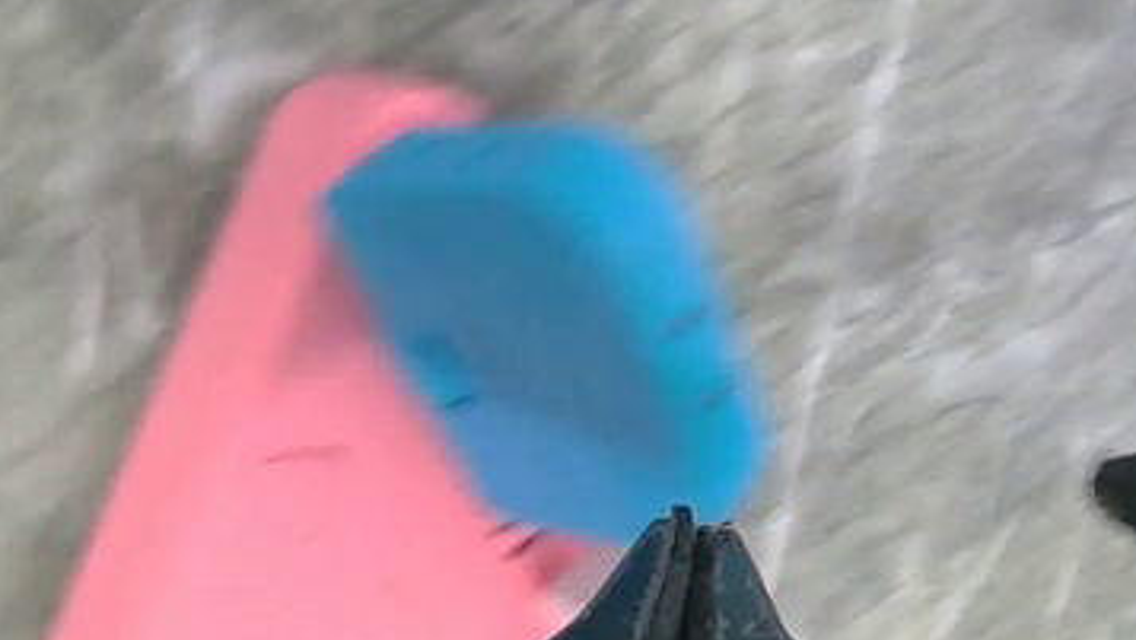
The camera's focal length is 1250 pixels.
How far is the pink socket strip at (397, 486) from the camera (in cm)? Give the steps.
Real size ≈ 8.0 cm
Opposite edges: (156, 384), (578, 563)
Size in pixels = √((578 - 156)² + (563 - 384)²) = 458 px
Depth = focal length × real size / size in pixels = 1250 × 8.0 / 458 = 21.8 cm
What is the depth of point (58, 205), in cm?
19.4
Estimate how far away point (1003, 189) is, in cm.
31.6
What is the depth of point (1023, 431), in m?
0.356
